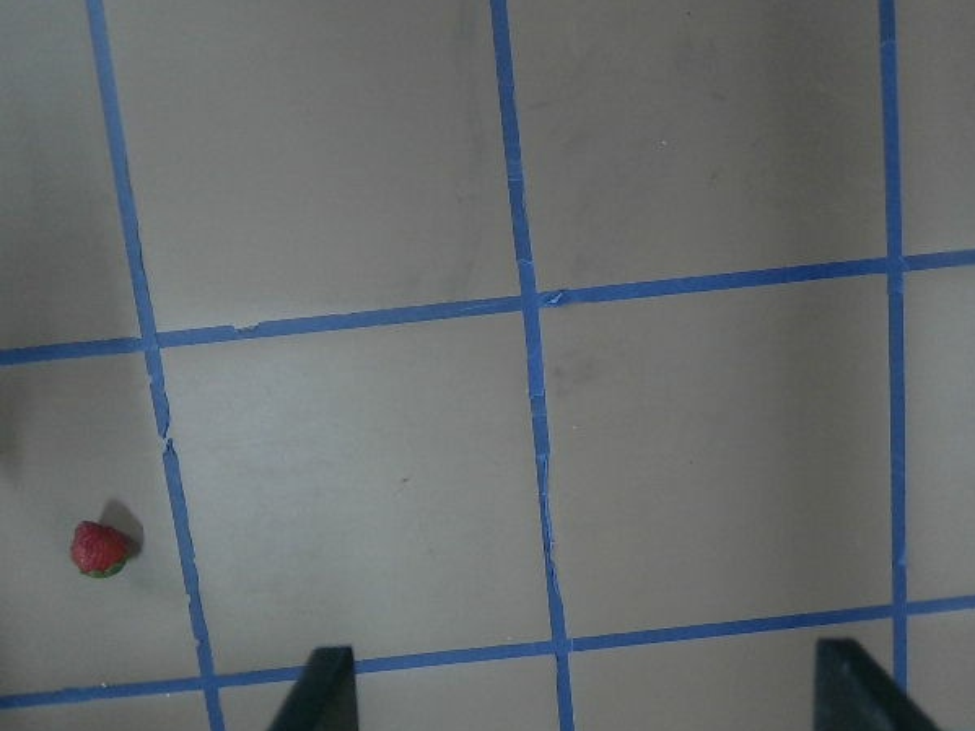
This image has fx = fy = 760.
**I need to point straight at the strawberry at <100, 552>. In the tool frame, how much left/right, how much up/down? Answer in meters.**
Left 0.28 meters, down 0.08 meters

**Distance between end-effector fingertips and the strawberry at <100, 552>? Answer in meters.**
Roughly 0.42 meters

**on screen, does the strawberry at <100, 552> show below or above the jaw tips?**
Above

